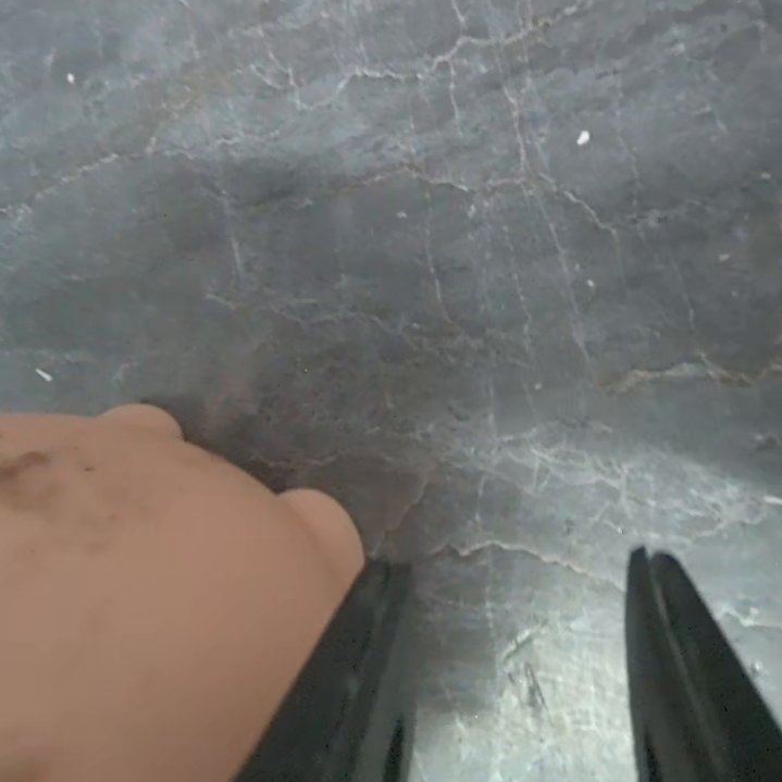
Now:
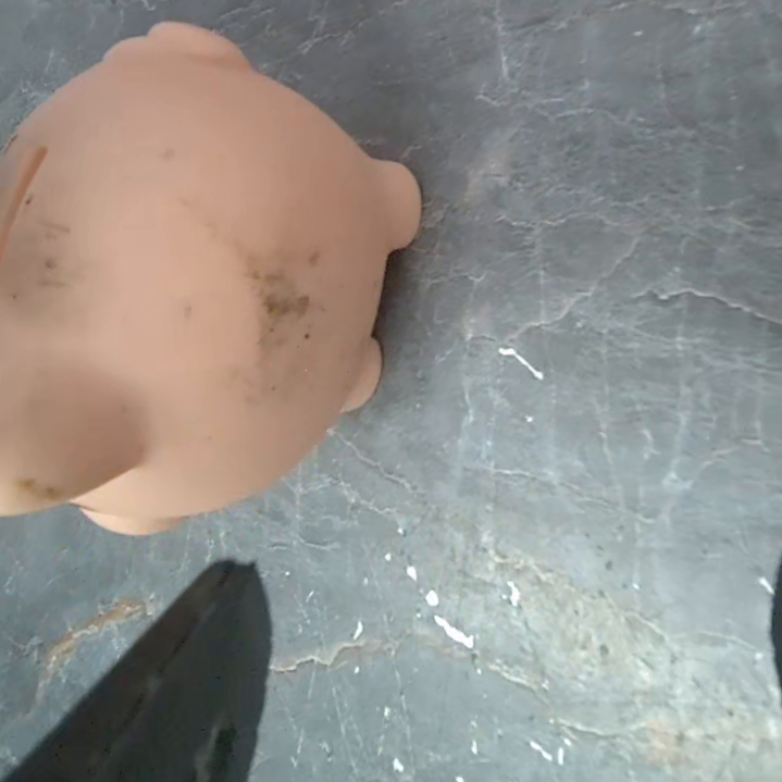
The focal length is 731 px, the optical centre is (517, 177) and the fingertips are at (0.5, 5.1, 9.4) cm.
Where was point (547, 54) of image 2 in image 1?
[291, 240]
